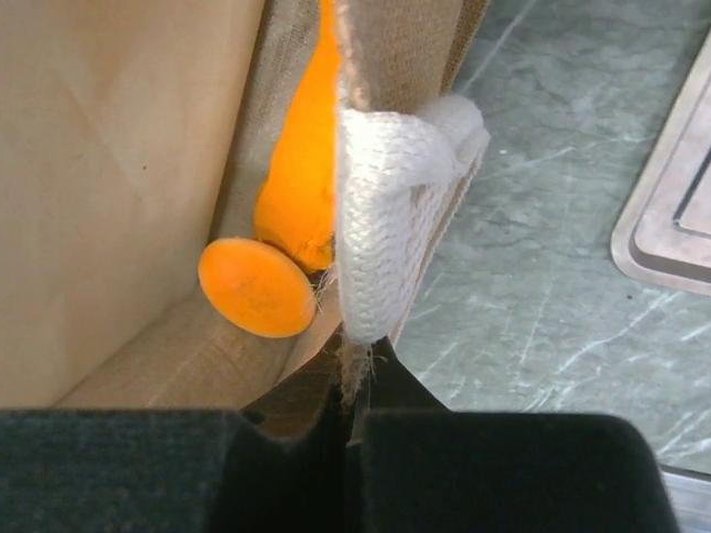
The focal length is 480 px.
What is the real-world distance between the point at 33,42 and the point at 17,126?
0.032 m

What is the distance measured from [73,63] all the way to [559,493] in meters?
0.232

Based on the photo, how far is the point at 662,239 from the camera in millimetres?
343

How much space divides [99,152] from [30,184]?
0.110ft

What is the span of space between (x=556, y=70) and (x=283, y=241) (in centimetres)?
20.8

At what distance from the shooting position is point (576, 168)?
32.8 centimetres

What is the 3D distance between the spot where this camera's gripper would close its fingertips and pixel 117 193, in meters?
0.166

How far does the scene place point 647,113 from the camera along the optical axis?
30.6cm

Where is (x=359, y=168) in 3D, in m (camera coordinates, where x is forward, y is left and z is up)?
(0.087, -0.001, 0.018)

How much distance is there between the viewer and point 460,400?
1.439 feet

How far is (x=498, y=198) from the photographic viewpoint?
0.344m

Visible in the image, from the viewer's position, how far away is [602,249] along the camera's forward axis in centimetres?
35.4

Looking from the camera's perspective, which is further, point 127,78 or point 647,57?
point 647,57

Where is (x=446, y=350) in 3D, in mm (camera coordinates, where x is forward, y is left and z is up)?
(413, -79, -72)

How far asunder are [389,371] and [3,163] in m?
0.182

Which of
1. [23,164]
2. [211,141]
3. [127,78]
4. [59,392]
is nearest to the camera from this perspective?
[23,164]

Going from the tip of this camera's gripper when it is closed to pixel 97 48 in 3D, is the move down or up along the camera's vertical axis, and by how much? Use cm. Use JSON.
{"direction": "up", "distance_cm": 10.9}

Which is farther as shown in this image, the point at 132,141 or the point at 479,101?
the point at 479,101

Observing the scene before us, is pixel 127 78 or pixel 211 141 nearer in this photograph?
pixel 127 78

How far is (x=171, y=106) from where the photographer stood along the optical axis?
10.08 inches

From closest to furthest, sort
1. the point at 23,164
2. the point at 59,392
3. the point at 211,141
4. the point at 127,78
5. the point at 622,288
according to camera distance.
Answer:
1. the point at 23,164
2. the point at 127,78
3. the point at 59,392
4. the point at 211,141
5. the point at 622,288

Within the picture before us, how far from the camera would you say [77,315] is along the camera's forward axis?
0.259 metres

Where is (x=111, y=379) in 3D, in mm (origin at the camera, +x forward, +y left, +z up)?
(284, 140, -65)

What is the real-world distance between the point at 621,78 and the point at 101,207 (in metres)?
0.314

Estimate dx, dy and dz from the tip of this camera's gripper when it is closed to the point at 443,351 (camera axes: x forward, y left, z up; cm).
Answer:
(26.5, -7.5, -5.5)

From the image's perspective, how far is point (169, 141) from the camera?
10.49 inches

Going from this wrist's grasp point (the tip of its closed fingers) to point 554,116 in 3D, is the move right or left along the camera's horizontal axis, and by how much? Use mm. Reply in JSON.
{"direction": "right", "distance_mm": 131}
